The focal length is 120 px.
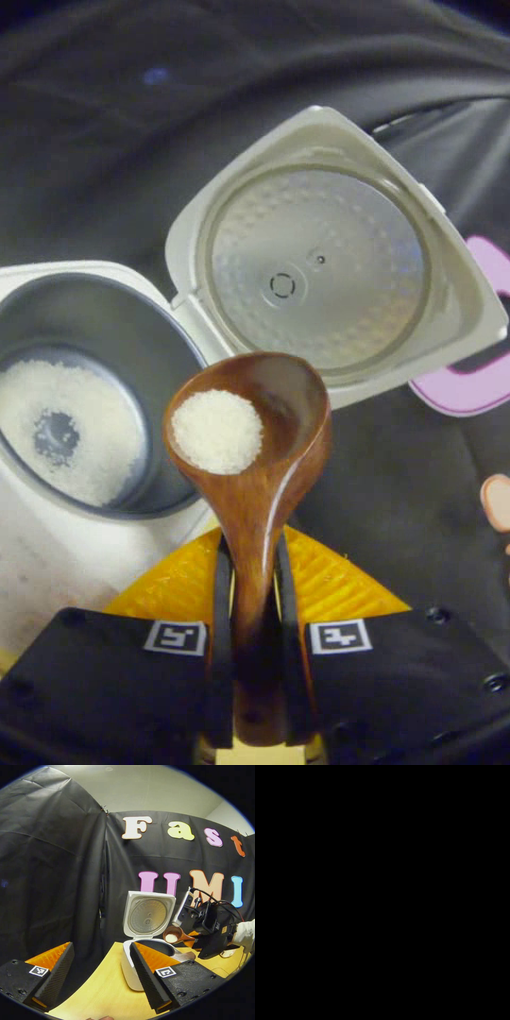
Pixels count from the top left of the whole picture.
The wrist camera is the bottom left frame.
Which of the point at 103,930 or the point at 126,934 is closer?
the point at 126,934

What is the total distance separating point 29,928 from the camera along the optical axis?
27.1cm

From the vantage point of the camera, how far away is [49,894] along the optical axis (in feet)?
1.24

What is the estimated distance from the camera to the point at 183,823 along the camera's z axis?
754 millimetres

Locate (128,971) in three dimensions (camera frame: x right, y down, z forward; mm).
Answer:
(22, 336, 334)

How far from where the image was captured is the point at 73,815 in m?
0.44

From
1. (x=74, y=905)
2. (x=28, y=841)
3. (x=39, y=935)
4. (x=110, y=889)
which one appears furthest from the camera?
(x=110, y=889)

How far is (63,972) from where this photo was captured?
0.249ft

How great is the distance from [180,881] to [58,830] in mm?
844

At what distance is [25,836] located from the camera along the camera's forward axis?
0.673 feet

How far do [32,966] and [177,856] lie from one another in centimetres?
96.5

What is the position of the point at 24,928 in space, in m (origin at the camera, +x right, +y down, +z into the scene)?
(-0.339, 0.141, 0.246)

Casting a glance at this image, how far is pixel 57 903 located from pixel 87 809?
74.8 cm

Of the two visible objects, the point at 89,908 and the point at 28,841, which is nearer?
the point at 28,841

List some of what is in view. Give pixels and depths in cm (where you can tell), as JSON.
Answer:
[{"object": "light wooden table", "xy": [104, 995]}, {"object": "white rice cooker", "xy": [129, 973], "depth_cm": 30.9}, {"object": "white sleeve", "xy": [251, 931]}]

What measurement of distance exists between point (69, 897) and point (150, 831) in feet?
2.85

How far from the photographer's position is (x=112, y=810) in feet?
3.05

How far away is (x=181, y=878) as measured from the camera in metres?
0.79
